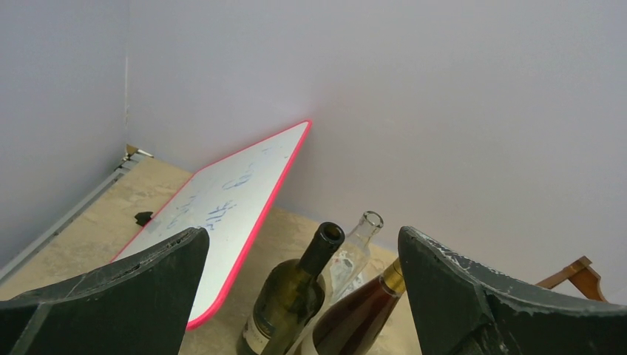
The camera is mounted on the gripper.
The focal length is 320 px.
Q: Does the whiteboard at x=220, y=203 lie left or right of the jaws?
A: left
Q: Tell me how much farther the gripper must advance to line up with the whiteboard. A rough figure will do.
A: 20 cm
